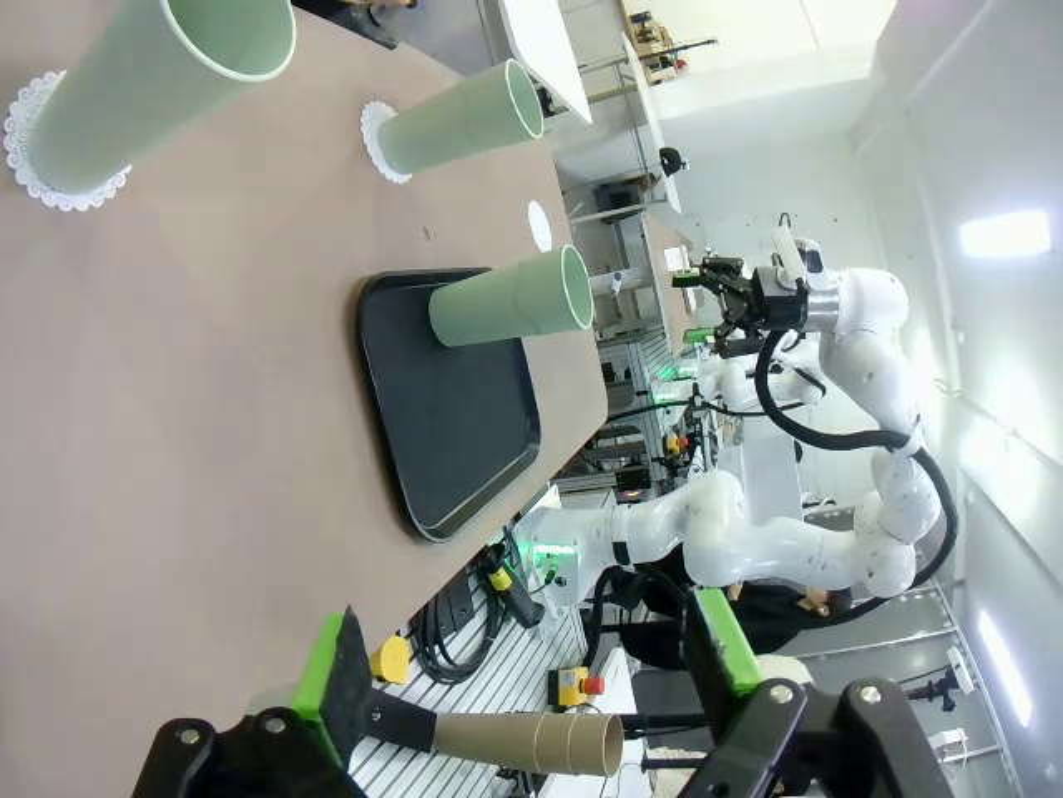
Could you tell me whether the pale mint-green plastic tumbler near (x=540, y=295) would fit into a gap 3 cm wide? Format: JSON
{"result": false}
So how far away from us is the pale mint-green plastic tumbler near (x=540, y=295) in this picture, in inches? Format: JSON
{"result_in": 22.1}
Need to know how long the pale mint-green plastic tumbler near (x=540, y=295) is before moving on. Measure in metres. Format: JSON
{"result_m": 0.170}
